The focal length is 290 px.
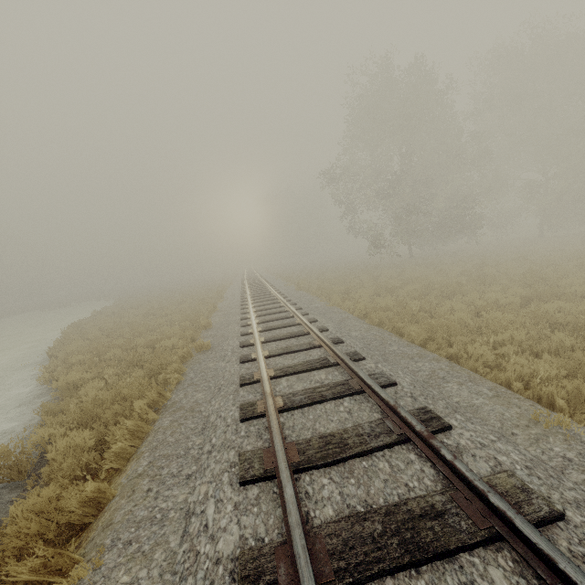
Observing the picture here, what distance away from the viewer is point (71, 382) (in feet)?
25.6

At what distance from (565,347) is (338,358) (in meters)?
4.74

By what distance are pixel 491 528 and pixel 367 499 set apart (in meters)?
0.95

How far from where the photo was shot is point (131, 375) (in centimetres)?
848

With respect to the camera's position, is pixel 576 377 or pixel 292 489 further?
pixel 576 377

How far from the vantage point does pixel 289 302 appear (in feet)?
46.0

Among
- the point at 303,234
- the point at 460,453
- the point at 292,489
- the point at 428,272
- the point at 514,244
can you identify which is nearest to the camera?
the point at 292,489

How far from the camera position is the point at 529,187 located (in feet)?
86.3

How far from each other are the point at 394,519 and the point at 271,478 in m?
1.27

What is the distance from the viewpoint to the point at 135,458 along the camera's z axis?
425 cm

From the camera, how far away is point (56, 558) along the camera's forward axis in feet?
9.03

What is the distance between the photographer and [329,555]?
2.20 m

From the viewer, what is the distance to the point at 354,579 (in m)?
2.02

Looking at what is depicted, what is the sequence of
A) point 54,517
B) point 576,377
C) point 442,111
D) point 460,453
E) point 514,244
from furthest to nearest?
point 514,244 > point 442,111 > point 576,377 > point 54,517 > point 460,453

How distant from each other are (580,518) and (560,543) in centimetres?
33

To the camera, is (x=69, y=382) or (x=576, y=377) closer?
(x=576, y=377)

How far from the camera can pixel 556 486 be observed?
2.55 metres

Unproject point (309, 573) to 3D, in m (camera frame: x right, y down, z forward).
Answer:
(0.11, 1.85, 1.93)

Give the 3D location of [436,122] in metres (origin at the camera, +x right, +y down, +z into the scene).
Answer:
(12.34, -14.62, 25.08)

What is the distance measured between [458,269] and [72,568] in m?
19.2

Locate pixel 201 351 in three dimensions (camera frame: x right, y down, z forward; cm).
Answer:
(-270, 175, 867)

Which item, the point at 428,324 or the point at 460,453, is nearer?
the point at 460,453
